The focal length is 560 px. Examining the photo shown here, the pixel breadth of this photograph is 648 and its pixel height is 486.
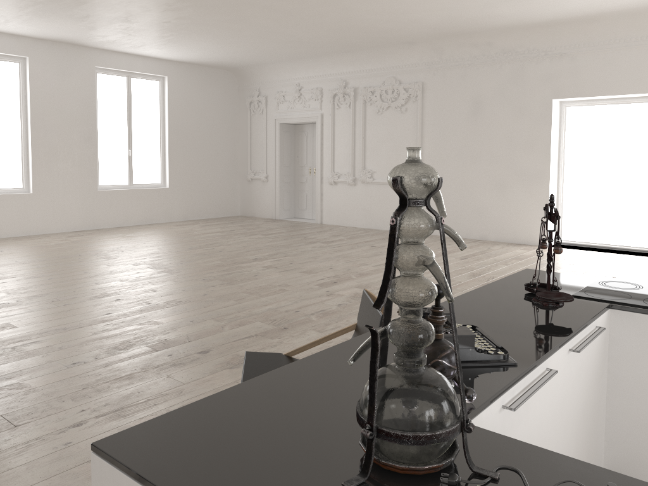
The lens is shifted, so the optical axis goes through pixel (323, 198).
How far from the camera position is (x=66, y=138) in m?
11.4

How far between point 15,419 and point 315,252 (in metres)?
6.18

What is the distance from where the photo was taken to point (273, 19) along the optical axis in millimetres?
9263

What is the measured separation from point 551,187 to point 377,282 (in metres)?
4.69

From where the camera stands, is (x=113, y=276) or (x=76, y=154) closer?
(x=113, y=276)

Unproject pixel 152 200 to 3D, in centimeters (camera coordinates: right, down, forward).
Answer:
(-399, 6, 1300)

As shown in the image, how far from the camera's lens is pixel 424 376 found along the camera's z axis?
1137mm

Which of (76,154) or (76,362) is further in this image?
(76,154)

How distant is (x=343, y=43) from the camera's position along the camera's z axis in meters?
11.1

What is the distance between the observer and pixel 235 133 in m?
14.9

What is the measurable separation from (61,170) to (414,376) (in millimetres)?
11648

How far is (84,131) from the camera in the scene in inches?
460

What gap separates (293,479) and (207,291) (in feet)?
18.0

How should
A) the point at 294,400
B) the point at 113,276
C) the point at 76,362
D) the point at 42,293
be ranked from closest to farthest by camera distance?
the point at 294,400 → the point at 76,362 → the point at 42,293 → the point at 113,276

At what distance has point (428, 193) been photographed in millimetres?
1127

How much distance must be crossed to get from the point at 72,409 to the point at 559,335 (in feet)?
9.31

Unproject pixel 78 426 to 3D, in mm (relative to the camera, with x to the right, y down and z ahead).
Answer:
(-1386, 1289, 3163)

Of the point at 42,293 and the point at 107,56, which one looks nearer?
the point at 42,293

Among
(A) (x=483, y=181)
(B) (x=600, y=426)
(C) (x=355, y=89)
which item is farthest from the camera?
(C) (x=355, y=89)

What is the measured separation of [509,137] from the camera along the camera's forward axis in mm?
10285

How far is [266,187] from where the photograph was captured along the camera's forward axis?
47.3 feet

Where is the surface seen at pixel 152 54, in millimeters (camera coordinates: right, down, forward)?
(-3795, -3184, 12356)

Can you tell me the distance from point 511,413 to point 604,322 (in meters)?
1.05
